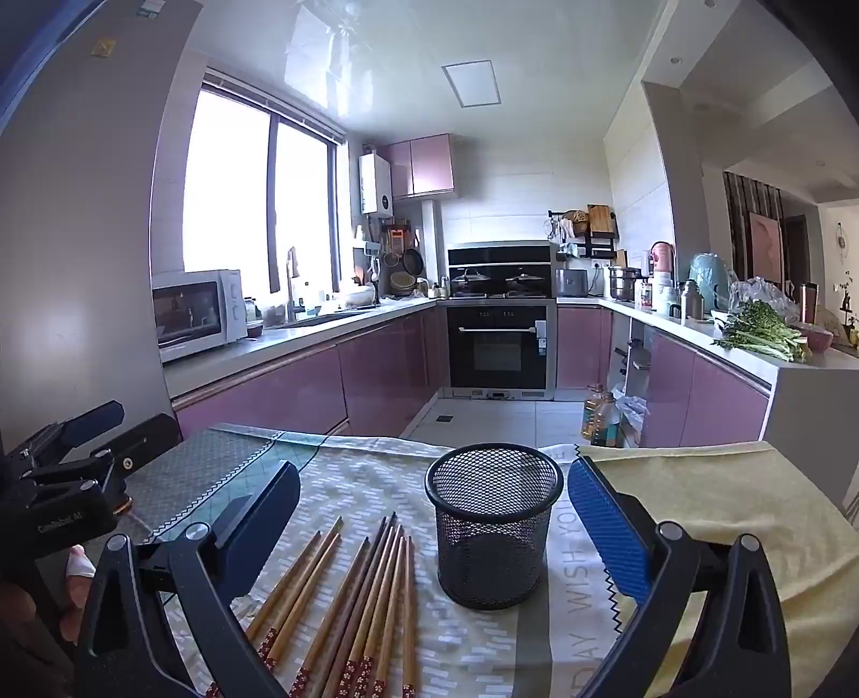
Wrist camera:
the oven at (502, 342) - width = 80cm
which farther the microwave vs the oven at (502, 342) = the oven
